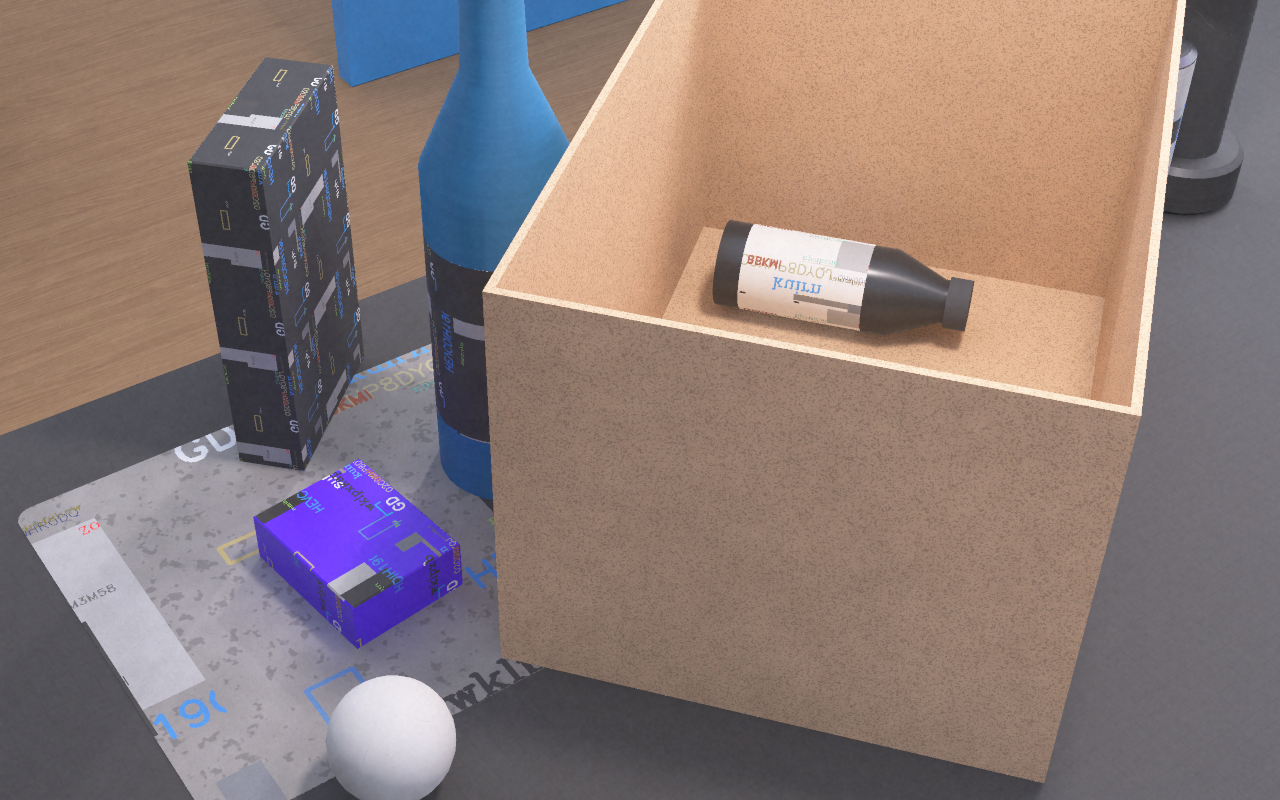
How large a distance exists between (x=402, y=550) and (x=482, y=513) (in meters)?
0.07

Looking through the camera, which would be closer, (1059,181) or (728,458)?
(728,458)

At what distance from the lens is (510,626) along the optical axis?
83.7 centimetres

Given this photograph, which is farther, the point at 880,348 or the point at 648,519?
the point at 880,348

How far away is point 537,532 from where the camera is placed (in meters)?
0.79

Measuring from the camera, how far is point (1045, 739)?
2.571 ft

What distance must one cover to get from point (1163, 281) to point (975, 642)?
423 millimetres

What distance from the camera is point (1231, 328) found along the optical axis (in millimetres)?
1061

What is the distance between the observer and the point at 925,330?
104.9 centimetres

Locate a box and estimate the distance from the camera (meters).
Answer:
(280, 259), 0.869 meters

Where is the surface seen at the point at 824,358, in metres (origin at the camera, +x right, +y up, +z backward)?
(0.071, 0.016, -0.684)

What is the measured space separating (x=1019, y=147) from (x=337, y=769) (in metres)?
0.54

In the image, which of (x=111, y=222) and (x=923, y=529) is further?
(x=111, y=222)

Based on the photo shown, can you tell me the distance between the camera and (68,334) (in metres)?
2.05

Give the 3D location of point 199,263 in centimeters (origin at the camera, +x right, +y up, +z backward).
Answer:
(-53.8, 16.7, -216.4)

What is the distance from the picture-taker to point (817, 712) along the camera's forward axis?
81.5 centimetres

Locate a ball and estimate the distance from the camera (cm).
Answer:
(391, 739), 75.1 cm

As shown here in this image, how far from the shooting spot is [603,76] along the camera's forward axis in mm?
2522

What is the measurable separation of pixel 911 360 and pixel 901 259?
2.32 inches
